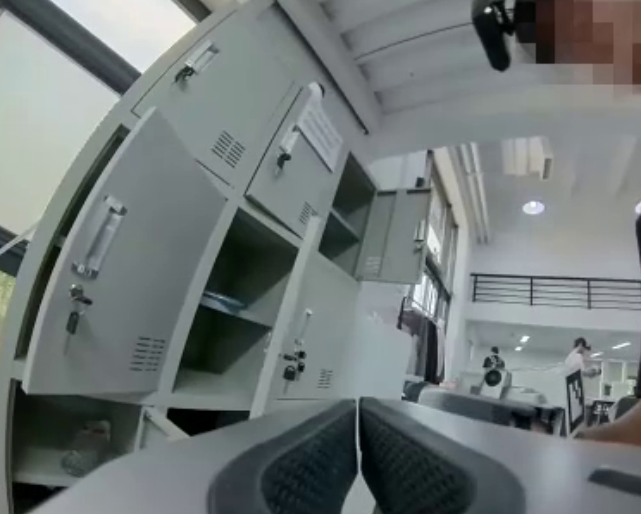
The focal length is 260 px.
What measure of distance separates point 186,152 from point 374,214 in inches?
31.34

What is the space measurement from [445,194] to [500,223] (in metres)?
1.942

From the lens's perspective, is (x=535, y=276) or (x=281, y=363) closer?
(x=281, y=363)

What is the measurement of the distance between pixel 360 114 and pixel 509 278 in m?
5.828

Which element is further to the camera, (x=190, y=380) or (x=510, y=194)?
(x=510, y=194)

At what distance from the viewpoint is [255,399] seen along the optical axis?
412mm

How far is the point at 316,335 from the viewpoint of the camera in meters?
0.789

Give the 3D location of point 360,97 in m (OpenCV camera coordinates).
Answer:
(0.260, -1.147, 1.706)

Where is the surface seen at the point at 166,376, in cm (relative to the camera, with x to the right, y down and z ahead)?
(-30.7, 22.6, 45.0)

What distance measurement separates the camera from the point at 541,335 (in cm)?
472.9

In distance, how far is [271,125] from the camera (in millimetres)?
663

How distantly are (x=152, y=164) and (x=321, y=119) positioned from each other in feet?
1.918

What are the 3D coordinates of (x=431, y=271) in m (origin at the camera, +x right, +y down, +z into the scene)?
(1.911, 0.237, 4.208)

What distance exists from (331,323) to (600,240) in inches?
286.18

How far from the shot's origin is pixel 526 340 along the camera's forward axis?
5.002 m

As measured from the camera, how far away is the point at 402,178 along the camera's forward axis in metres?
2.526

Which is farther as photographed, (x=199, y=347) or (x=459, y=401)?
(x=199, y=347)

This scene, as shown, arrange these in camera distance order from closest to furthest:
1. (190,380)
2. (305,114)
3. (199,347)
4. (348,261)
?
1. (190,380)
2. (305,114)
3. (199,347)
4. (348,261)

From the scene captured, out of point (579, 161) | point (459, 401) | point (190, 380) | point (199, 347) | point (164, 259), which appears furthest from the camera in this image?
point (579, 161)

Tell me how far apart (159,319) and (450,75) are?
204.1 cm

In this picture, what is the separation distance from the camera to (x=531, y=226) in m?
5.060

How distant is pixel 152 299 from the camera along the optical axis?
41.7cm

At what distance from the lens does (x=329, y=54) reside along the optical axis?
143.3 cm
